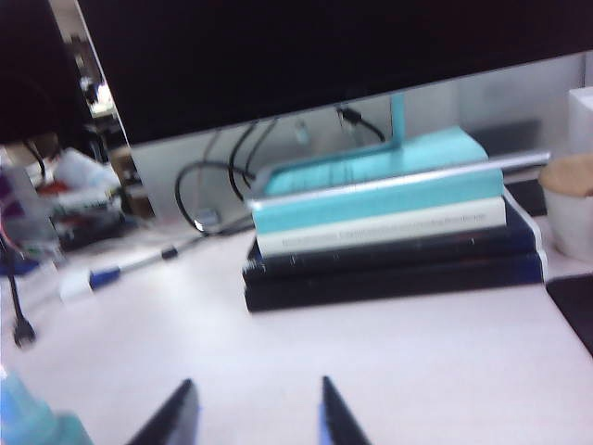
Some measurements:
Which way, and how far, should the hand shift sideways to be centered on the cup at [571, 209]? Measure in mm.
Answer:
Right: 247 mm
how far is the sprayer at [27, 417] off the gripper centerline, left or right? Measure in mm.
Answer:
Left: 146 mm
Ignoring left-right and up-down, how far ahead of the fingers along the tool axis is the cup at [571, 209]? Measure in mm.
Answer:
~275 mm
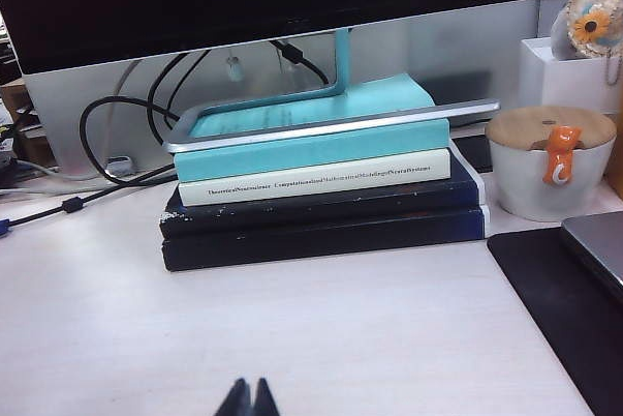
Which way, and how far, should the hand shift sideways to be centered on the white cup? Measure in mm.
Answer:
Right: 197 mm
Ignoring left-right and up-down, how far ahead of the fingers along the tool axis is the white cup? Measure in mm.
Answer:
~303 mm
